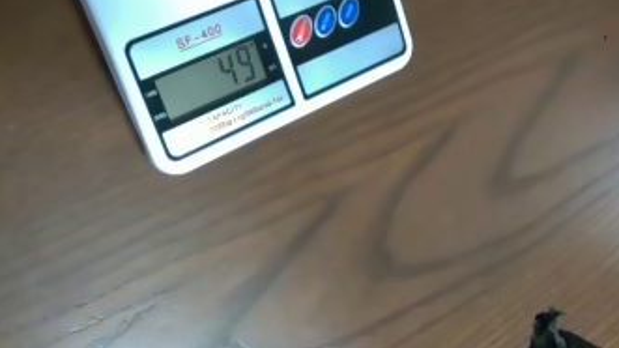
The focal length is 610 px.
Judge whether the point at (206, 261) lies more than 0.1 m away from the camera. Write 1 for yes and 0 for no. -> 1
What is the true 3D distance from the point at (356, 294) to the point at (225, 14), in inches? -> about 6.2 in
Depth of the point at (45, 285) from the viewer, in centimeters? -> about 24.9 cm
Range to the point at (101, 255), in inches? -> about 10.3 in
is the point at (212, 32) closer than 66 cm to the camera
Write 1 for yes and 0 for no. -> 1
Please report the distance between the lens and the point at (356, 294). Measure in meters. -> about 0.323 m
